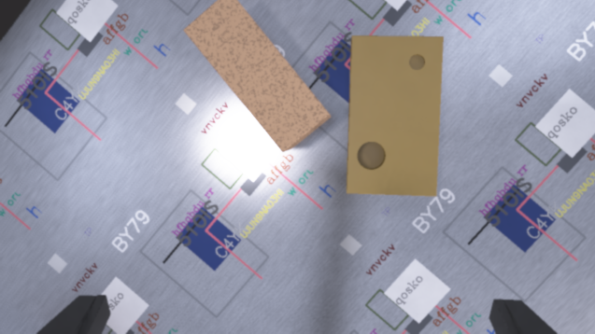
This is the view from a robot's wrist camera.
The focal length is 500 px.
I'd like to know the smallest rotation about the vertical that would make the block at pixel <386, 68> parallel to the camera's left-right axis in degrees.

89

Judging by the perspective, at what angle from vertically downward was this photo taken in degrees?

6

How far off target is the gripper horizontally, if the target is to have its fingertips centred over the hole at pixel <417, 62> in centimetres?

13

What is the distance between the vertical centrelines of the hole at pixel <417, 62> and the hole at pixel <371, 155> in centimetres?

9

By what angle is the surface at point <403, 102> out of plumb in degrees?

90

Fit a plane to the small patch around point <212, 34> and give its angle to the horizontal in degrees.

0

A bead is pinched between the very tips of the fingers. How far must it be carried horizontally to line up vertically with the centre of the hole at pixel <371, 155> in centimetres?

4

